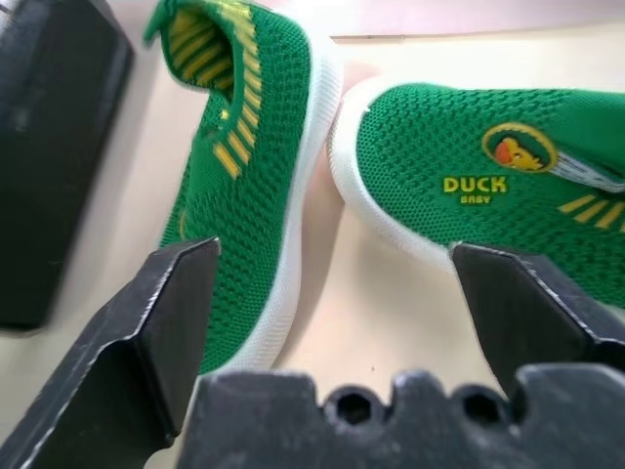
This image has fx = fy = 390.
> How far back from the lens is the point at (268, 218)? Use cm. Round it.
15
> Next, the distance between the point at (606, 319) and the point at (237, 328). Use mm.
118
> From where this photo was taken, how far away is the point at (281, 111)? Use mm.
151
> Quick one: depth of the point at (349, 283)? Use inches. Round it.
7
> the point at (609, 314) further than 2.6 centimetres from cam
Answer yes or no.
yes
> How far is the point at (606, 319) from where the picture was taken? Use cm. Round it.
6
